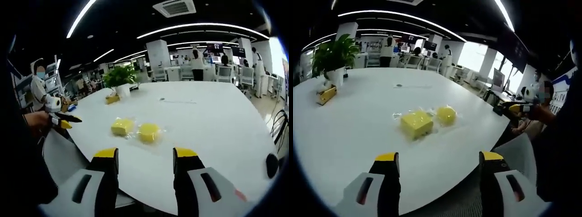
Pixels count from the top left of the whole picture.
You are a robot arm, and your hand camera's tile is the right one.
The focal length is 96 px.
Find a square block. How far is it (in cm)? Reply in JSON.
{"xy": [416, 124], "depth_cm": 27.6}
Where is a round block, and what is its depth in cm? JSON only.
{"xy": [446, 116], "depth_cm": 37.4}
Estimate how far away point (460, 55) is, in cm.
514.2
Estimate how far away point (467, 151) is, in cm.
28.9
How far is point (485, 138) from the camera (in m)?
0.37
